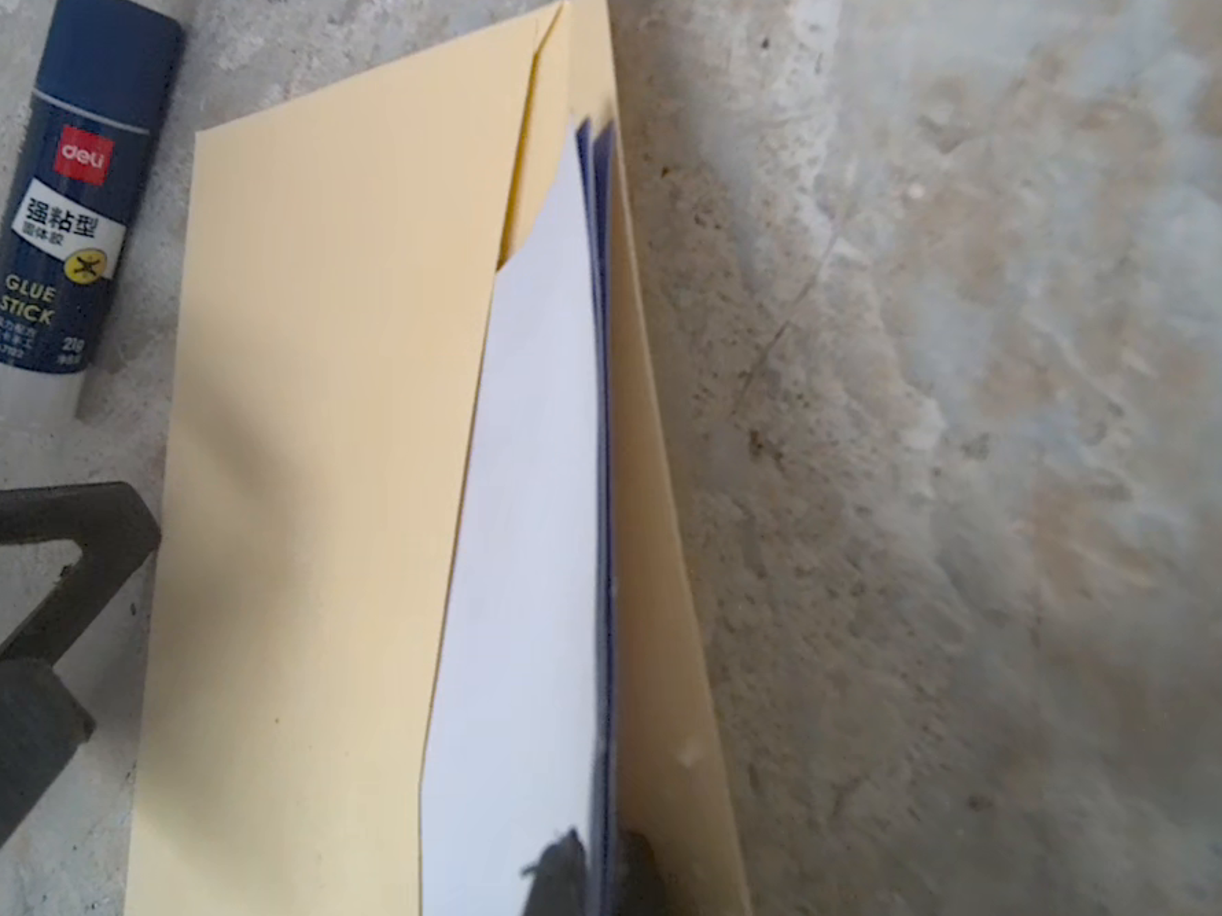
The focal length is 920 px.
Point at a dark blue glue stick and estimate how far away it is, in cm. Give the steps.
Pixel: (107, 63)
Edges: (18, 421), (124, 1)
Span in pixels = √((124 - 18)² + (421 - 1)²) = 433 px
Physical span ≈ 9.4 cm
Depth = focal length · physical span / span in pixels = 920 · 9.4 / 433 = 20.0 cm
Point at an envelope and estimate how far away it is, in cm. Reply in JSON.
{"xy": [363, 194], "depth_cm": 16.5}
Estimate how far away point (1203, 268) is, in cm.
8.5
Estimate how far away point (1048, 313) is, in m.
0.093
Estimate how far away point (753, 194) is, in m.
0.117
